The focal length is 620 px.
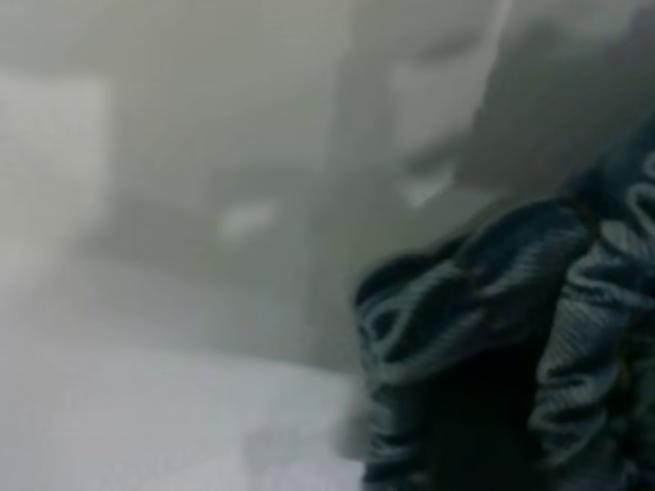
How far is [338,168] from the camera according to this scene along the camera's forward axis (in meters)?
0.139

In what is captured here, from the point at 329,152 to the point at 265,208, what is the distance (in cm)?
1.8

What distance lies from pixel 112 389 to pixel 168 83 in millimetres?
68

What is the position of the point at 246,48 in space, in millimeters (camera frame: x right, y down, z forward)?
(-18, -41, 126)

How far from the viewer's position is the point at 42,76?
0.387ft

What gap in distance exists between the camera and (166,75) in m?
0.124

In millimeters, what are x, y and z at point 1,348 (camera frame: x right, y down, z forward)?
(-67, 19, 127)

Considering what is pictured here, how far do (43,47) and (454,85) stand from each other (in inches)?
3.35

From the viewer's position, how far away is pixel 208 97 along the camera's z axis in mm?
127

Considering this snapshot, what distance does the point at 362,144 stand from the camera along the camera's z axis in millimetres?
139

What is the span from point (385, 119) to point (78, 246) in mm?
70

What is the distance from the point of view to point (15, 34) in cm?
11.4

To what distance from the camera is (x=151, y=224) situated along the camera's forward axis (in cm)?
13.2

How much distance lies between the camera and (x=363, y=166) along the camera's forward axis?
0.141 meters

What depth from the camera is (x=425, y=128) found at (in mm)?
144

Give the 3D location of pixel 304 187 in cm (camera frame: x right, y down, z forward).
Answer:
(-0.7, -1.4, 13.8)

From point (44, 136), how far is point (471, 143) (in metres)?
0.092
